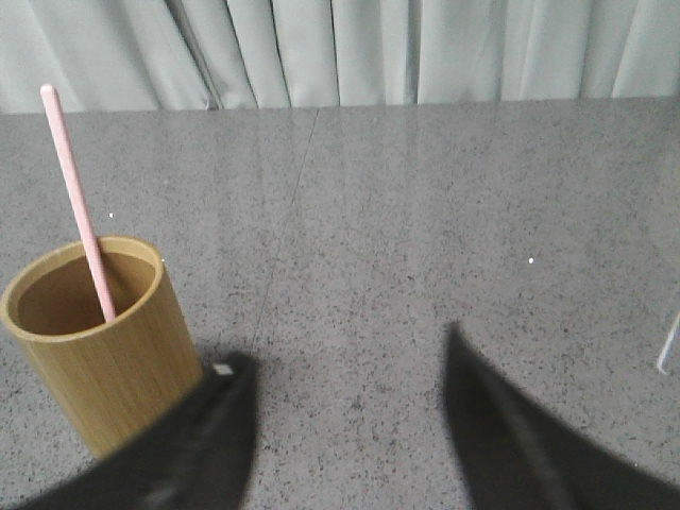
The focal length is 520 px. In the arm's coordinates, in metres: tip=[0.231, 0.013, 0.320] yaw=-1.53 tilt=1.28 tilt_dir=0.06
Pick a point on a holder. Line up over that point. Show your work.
Holder: pixel (97, 356)
Spot straight below the gripper: below the image
Gap right in the image ~ -0.130 m
Gap up in the image ~ 0.098 m
Image right, in the arm's axes = (cos(yaw), sin(yaw)) = (cos(-1.53), sin(-1.53)) = (0.041, -0.999)
Image up, in the arm's axes = (-sin(yaw), cos(yaw)) = (0.999, 0.041)
Move = gap right * image right + gap up * image up = -0.130 * (0.041, -0.999) + 0.098 * (0.999, 0.041) = (0.093, 0.134) m
New position = tip + move = (0.231, 0.013) + (0.093, 0.134) = (0.324, 0.147) m
Length of the move = sqrt(0.093**2 + 0.134**2) = 0.163 m
Lined up to begin with (within 0.02 m)? 0.163 >= 0.02, so no
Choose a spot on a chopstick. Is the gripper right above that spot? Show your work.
Chopstick: pixel (78, 203)
Spot straight below the gripper: below the image
Gap right in the image ~ -0.153 m
Gap up in the image ~ 0.174 m
Image right, in the arm's axes = (cos(yaw), sin(yaw)) = (cos(-1.53), sin(-1.53)) = (0.041, -0.999)
Image up, in the arm's axes = (-sin(yaw), cos(yaw)) = (0.999, 0.041)
Move = gap right * image right + gap up * image up = -0.153 * (0.041, -0.999) + 0.174 * (0.999, 0.041) = (0.168, 0.160) m
New position = tip + move = (0.231, 0.013) + (0.168, 0.160) = (0.399, 0.173) m
Length of the move = sqrt(0.168**2 + 0.160**2) = 0.232 m
Lined up (within 0.02 m)? 0.232 >= 0.02, so no
